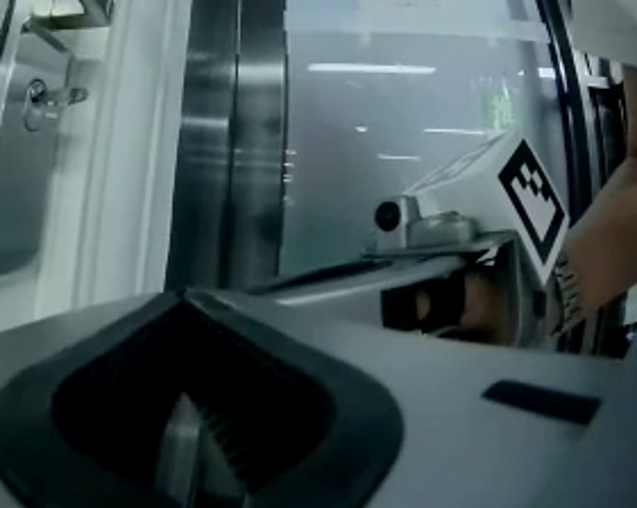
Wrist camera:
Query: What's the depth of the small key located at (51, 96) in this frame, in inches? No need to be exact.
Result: approx. 7 inches
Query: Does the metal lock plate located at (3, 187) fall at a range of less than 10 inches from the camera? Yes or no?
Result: yes
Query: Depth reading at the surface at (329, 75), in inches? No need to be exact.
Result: approx. 27 inches
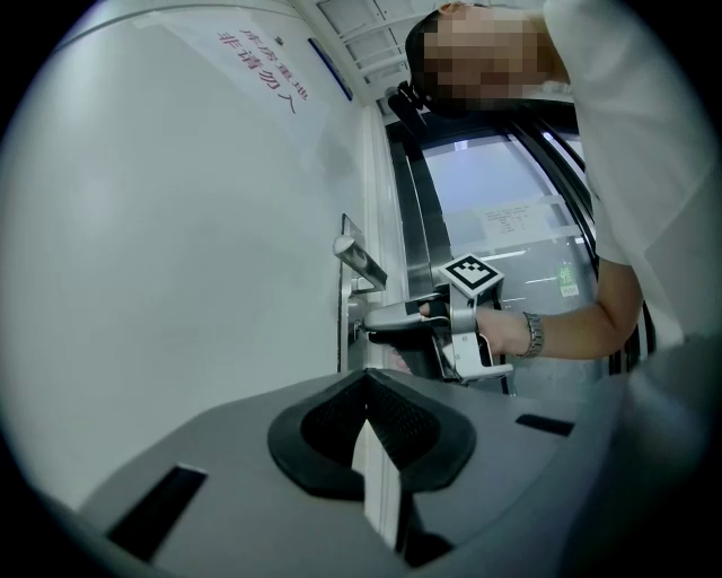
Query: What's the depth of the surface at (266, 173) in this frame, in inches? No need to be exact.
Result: approx. 6 inches
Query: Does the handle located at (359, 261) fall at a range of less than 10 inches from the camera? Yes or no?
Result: yes
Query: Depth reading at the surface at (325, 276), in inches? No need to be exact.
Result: approx. 9 inches
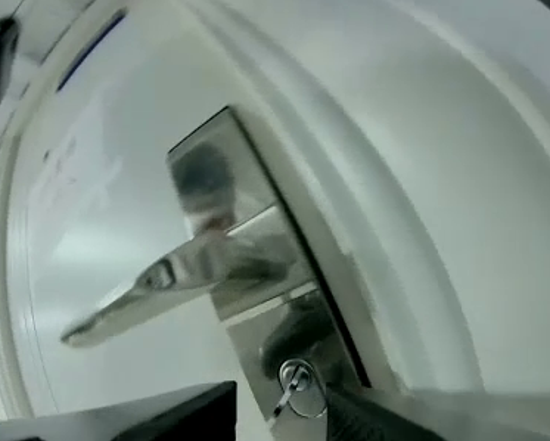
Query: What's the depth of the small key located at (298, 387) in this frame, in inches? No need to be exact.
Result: approx. 4 inches
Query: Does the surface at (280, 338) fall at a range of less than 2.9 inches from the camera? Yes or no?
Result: no
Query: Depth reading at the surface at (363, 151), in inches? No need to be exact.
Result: approx. 4 inches
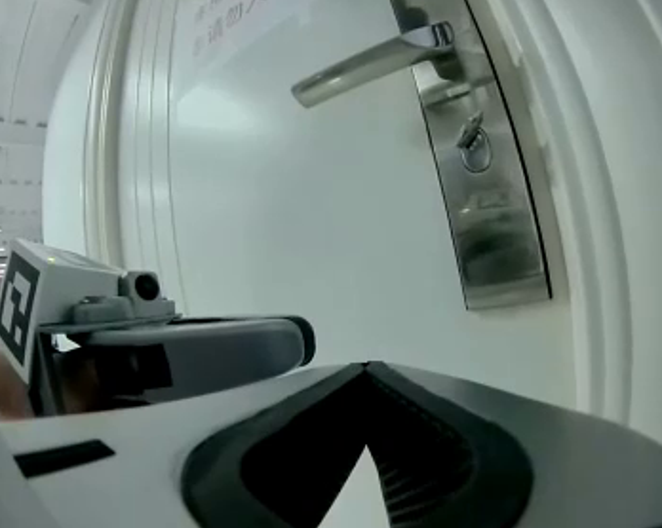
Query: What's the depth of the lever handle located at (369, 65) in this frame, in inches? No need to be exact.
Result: approx. 6 inches
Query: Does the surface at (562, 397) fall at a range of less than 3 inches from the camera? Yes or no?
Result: no
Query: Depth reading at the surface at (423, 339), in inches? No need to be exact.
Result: approx. 9 inches
